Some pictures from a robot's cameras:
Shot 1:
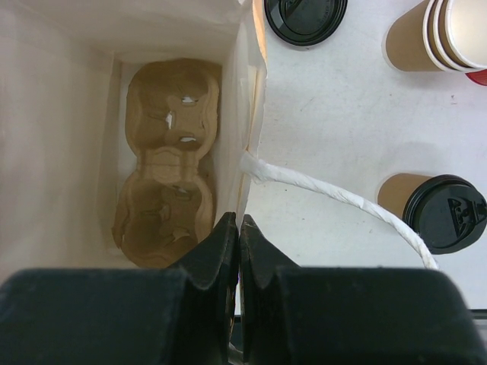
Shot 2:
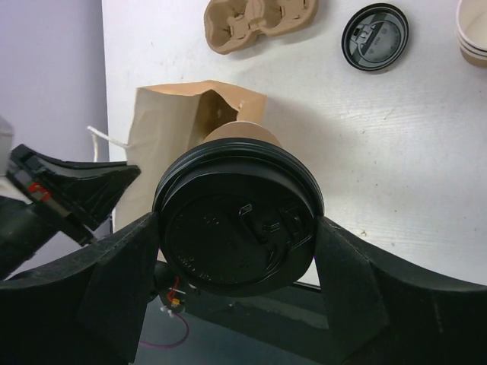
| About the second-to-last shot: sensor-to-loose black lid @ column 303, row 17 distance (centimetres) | 33.7 |
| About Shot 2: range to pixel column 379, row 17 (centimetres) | 43.8 |
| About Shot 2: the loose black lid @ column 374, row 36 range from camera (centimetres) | 44.6 |
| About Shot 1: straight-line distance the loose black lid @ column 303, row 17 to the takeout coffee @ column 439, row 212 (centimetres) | 26.0 |
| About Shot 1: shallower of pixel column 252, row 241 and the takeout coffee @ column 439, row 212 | pixel column 252, row 241 |
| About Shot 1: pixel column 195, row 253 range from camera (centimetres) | 9.1 |
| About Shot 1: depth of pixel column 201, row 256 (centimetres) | 8.8 |
